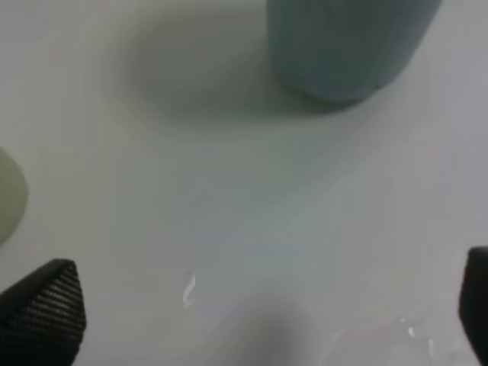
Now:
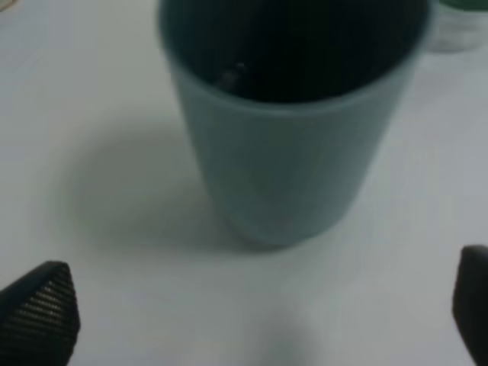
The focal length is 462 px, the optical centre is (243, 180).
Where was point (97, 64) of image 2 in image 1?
out of view
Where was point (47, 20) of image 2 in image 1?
out of view
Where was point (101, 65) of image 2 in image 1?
out of view
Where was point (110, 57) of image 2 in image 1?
out of view
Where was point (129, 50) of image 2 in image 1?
out of view
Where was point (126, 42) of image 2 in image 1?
out of view
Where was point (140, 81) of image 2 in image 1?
out of view
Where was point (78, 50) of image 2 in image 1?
out of view
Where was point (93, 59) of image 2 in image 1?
out of view
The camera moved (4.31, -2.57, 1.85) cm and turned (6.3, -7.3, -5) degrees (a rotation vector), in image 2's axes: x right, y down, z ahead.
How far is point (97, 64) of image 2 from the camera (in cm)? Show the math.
In image 1: out of view, so can't triangulate
Depth by eye ≈ 26.4 cm
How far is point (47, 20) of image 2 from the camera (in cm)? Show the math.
In image 1: out of view, so can't triangulate
Depth by eye ≈ 28.6 cm
